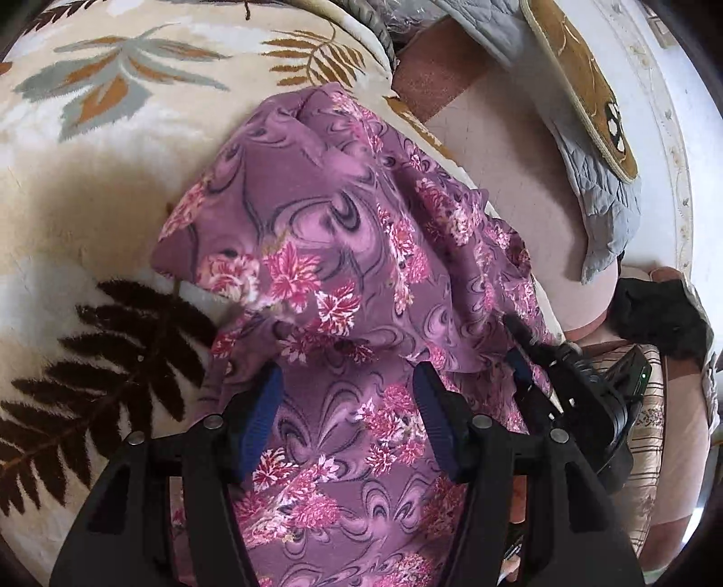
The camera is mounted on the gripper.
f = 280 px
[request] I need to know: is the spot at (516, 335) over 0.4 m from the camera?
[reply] No.
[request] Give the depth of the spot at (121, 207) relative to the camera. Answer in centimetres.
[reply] 8.4 cm.
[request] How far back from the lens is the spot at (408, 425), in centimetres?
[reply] 15.8 cm.
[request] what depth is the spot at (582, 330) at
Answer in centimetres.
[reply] 54.1 cm.
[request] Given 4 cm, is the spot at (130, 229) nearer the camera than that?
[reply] No.
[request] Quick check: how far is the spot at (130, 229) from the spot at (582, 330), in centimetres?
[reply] 84.7 cm.
